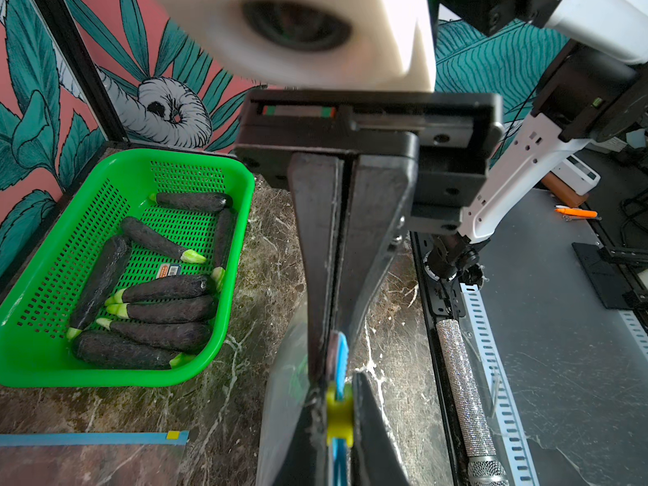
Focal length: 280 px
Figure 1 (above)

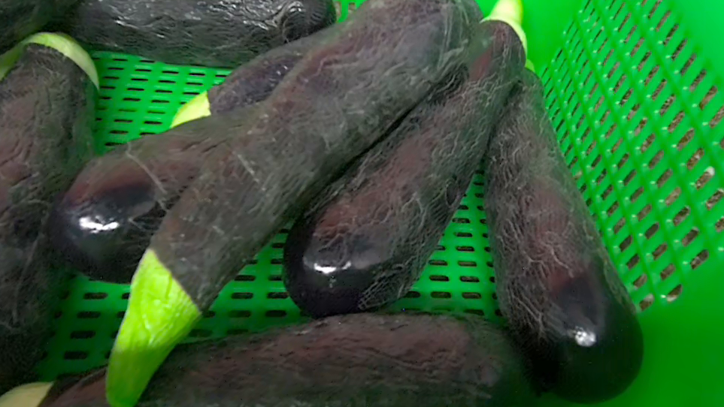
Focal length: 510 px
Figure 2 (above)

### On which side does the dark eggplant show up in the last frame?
Right

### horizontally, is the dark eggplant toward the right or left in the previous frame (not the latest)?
Left

